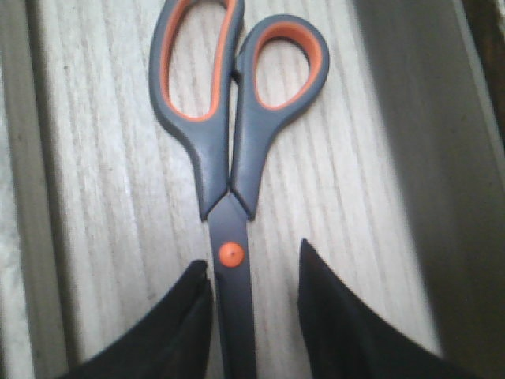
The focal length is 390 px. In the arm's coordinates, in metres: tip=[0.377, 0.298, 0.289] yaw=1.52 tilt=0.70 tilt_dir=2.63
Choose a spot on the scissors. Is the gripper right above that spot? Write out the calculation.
Scissors: at (226, 193)
Where the gripper would land: (224, 286)
Gap right in the image ≈ 0.001 m
Gap up in the image ≈ 0.037 m
Image right, in the arm's axes = (cos(yaw), sin(yaw)) = (cos(1.52), sin(1.52)) = (0.051, 0.999)
Image up, in the arm's axes = (-sin(yaw), cos(yaw)) = (-0.999, 0.051)
Move = gap right × image right + gap up × image up = 0.001 × (0.051, 0.999) + 0.037 × (-0.999, 0.051) = (-0.037, 0.003) m
Goal = tip + move = (0.377, 0.298) + (-0.037, 0.003) = (0.340, 0.301) m
Length of the move = √((-0.037)² + 0.003²) = 0.037 m
Lined up (within 0.02 m)? 0.037 ≥ 0.02, so no
